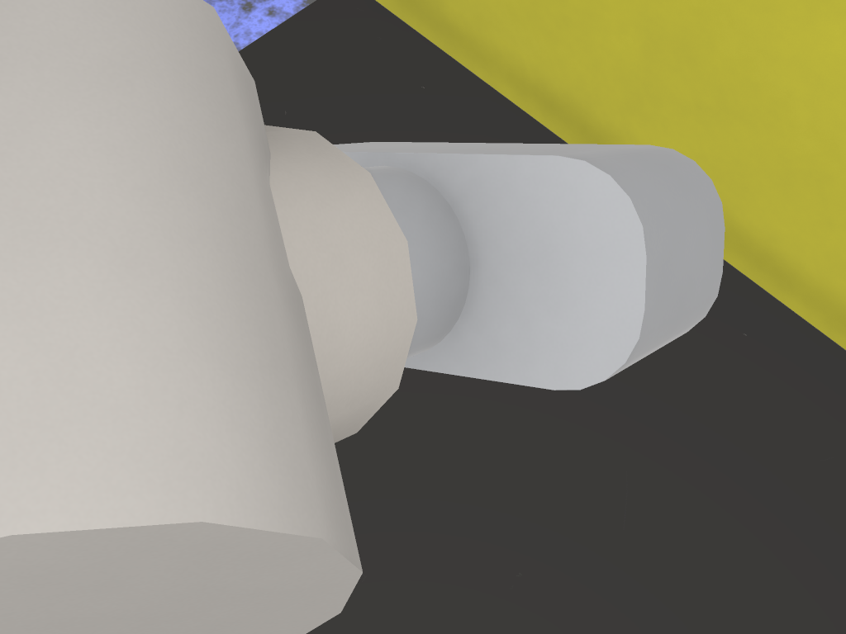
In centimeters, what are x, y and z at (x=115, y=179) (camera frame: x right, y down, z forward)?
(-4.6, -2.0, 15.1)

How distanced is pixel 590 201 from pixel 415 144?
3.58 inches

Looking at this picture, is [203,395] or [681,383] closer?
[203,395]

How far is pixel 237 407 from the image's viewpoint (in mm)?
144

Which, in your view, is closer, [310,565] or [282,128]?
[310,565]

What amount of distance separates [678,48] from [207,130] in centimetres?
67.8

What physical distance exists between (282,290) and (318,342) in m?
0.023

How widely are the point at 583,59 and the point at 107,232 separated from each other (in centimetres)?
78.2

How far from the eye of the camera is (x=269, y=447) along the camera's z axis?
14.5cm

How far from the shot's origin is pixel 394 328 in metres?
0.214

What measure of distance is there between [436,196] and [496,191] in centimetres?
1.5

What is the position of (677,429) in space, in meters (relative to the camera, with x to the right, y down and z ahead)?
(0.194, 0.086, 0.776)

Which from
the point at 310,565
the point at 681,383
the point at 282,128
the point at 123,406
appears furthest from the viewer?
the point at 681,383

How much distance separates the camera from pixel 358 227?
20.8 centimetres

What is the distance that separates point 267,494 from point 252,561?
1.3 centimetres

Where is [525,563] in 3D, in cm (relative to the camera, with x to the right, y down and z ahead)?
(7.2, 17.5, 72.2)

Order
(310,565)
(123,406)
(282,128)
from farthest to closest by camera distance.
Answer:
(282,128)
(310,565)
(123,406)

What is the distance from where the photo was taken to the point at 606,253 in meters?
0.245

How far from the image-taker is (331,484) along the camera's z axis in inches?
6.38

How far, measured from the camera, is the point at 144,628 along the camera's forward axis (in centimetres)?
16.1

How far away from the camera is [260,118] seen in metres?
0.208

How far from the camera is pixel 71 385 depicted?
0.130 m
